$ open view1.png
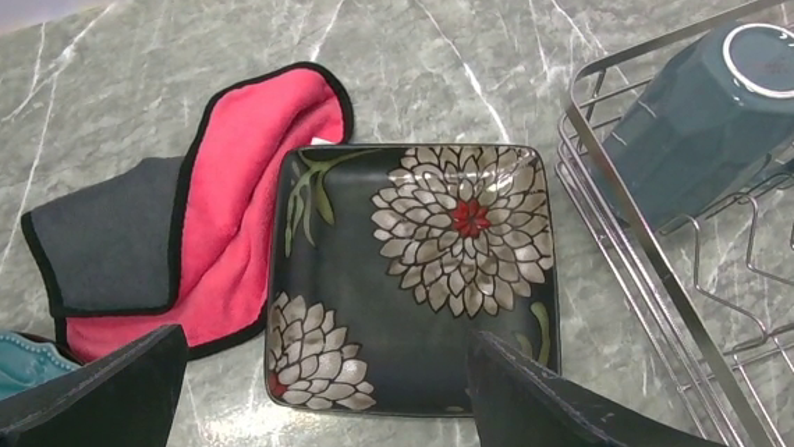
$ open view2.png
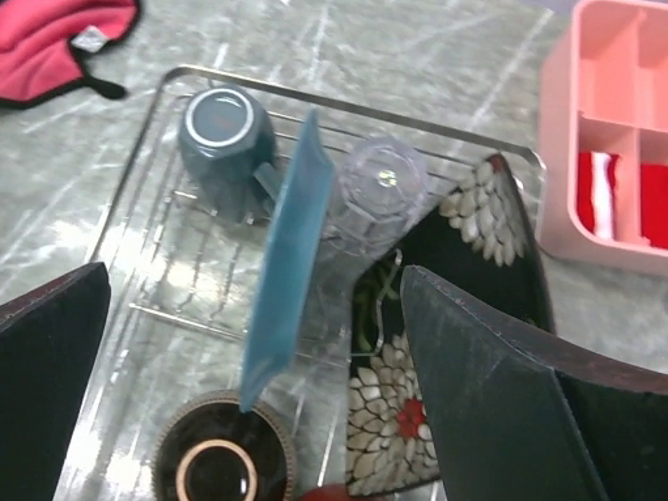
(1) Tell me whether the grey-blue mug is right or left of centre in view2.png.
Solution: left
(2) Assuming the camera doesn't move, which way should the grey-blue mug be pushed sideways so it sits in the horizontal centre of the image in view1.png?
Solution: left
